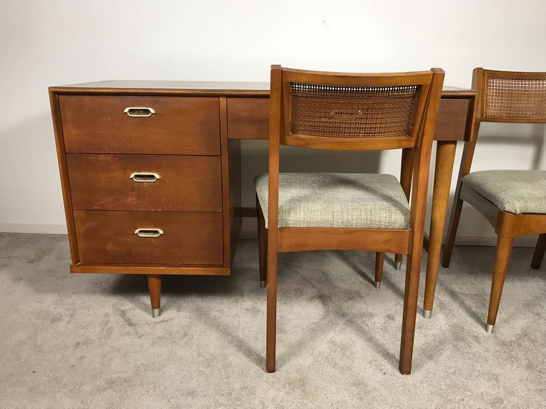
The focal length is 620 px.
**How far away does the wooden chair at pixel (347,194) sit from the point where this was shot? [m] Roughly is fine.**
1.80 m

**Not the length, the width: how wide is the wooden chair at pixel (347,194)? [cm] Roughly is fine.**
43 cm

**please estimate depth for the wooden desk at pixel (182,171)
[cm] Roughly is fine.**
192 cm

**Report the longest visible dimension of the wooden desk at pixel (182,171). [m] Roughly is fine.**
1.26 m

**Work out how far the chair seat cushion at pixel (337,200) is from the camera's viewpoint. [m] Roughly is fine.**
1.76 m

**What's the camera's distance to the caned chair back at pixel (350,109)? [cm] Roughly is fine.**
159 cm

